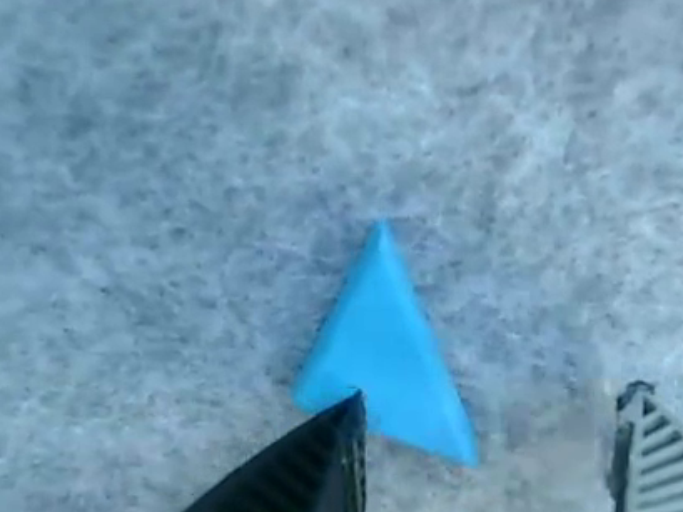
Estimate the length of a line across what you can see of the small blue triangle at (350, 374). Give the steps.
True size ≈ 2.6 cm
Opposite edges: (295, 397), (437, 339)
Size in the image = √((437 - 295)² + (397 - 339)²) = 153 px
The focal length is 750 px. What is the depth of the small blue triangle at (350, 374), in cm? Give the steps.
Depth = focal length × true size / size in the image = 750 × 2.6 / 153 = 12.7 cm
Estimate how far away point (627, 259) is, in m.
0.118
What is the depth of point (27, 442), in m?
0.131
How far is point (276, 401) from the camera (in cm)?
12.9
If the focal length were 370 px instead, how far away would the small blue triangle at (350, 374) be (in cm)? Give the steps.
Depth = focal length × true size / size in the image = 370 × 2.6 / 153 = 6.3 cm
